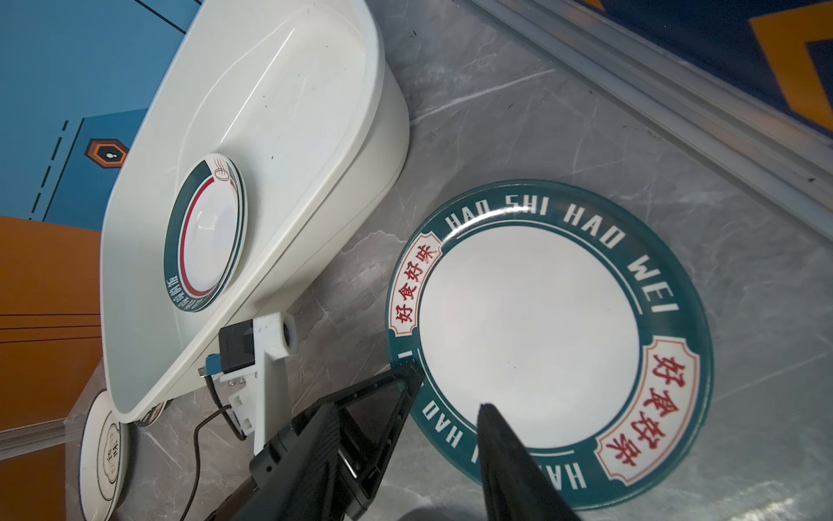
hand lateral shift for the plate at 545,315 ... Right by 9.2 centimeters.
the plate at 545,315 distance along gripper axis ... 9.0 centimeters.
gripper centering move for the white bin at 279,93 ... Left by 16.2 centimeters, then up by 8.9 centimeters.
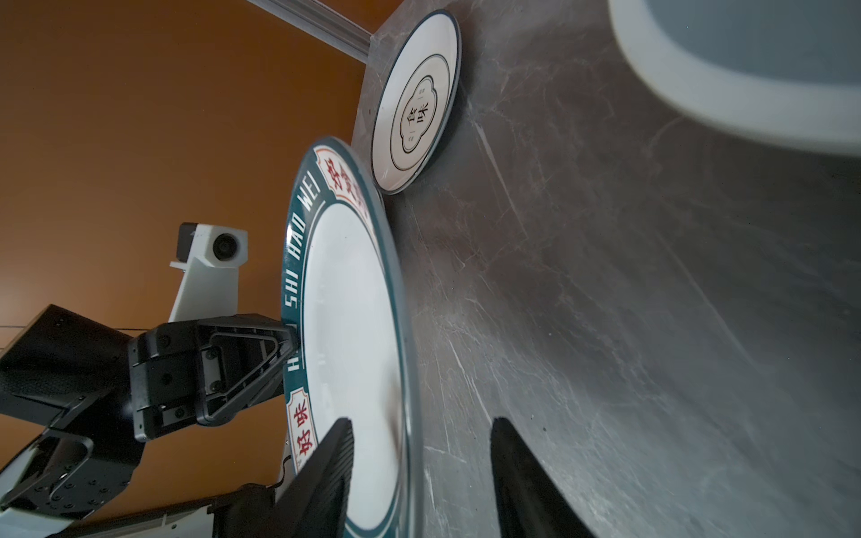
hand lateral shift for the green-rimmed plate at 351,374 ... Left by 3.1 centimeters.
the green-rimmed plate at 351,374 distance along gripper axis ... 4.5 centimeters.
